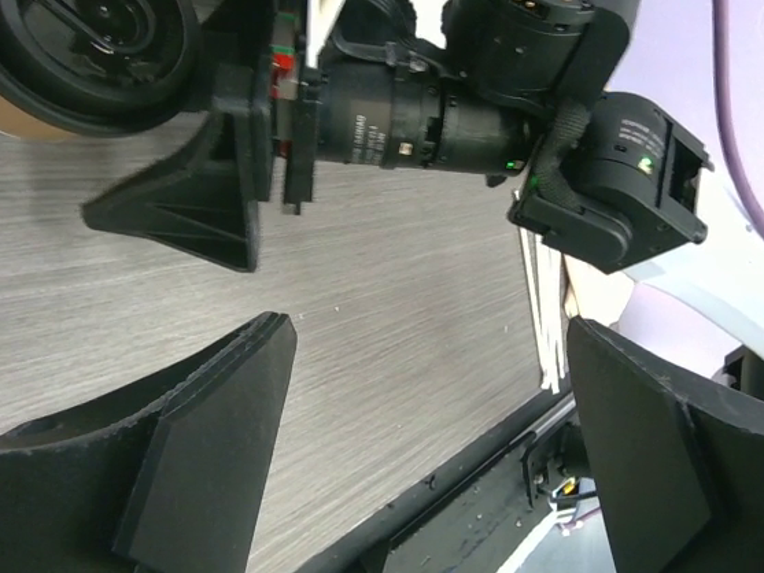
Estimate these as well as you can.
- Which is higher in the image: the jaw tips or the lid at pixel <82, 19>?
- In the image, the lid at pixel <82, 19> appears higher than the jaw tips.
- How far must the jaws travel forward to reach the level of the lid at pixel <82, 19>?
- Roughly 0.111 m.
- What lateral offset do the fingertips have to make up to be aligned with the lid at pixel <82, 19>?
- Approximately 0.127 m to the left.
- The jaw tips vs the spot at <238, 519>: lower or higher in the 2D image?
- In the 2D image, the jaw tips appear higher than the spot at <238, 519>.
